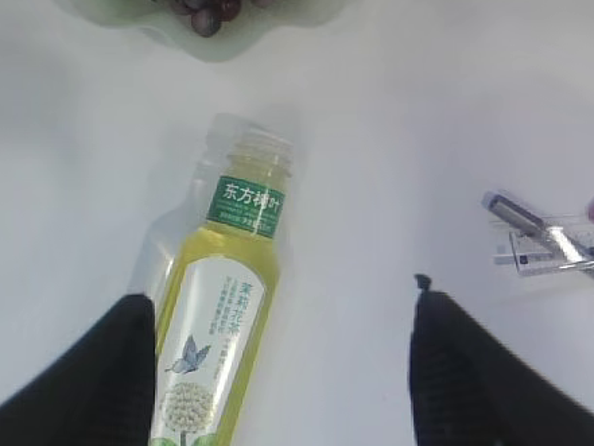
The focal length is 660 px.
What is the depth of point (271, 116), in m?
0.43
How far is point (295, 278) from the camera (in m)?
0.42
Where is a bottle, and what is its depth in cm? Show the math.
Location: (217, 364)
Edges: (162, 302), (261, 331)
Size in pixels = √((261 - 162)² + (331 - 302)²) = 103 px
True size ≈ 5.6 cm
Distance from the camera = focal length × true size / size in pixels = 660 × 5.6 / 103 = 35.9 cm
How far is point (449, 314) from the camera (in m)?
0.11
